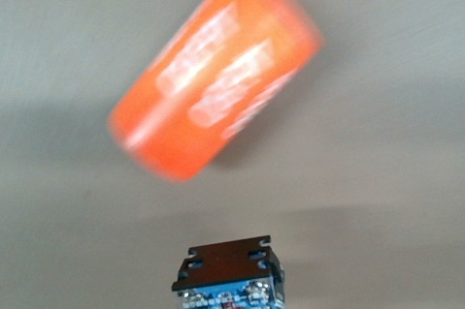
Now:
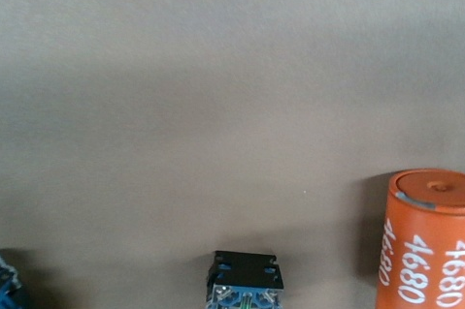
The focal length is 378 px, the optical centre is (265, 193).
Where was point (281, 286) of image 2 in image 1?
moved
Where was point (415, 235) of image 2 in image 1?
out of view
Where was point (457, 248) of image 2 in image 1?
out of view
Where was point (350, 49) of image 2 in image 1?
out of view
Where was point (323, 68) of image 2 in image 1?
out of view
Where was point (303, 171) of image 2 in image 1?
out of view
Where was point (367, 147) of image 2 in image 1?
out of view
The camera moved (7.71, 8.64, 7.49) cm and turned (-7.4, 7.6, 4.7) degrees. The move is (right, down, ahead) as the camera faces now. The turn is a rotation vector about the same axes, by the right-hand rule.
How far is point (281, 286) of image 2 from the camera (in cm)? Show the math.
Match in image 1: it moved, so can't triangulate
Depth ≈ 17.8 cm
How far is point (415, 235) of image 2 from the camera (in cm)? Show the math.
Match in image 1: out of view, so can't triangulate
Depth ≈ 16.0 cm
